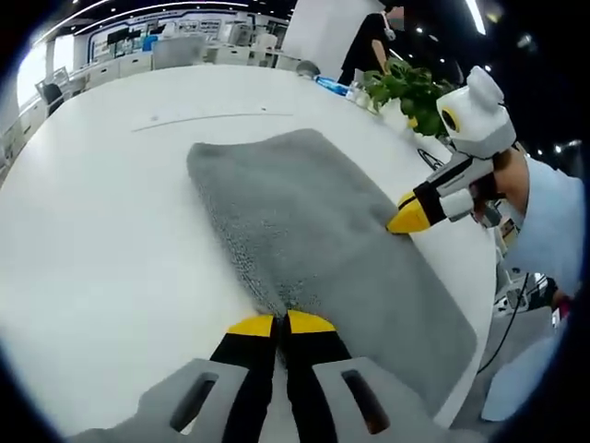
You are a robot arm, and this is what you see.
[request] Is the camera closer to the grey towel @ (313, 231) than to the potted green plant @ (406, 88)?
[reply] Yes
[request] How far back from the lens is the surface at (265, 112)? In cm, please.
[reply] Approximately 31.8 cm
[request] Estimate the camera's range to the surface at (146, 139). In cm, please.
[reply] Approximately 19.1 cm
[request] In this picture, how far from the camera is the surface at (257, 121)? In cm, please.
[reply] Approximately 28.5 cm
[request] how far away is the surface at (415, 128) from the camera in this shot
In cm, please.
[reply] Approximately 50.4 cm
[request] camera to the surface at (213, 337) distance pls
In cm, please.
[reply] Approximately 10.1 cm
[request] Let me know the depth of the surface at (172, 157). In cm, please.
[reply] Approximately 18.5 cm
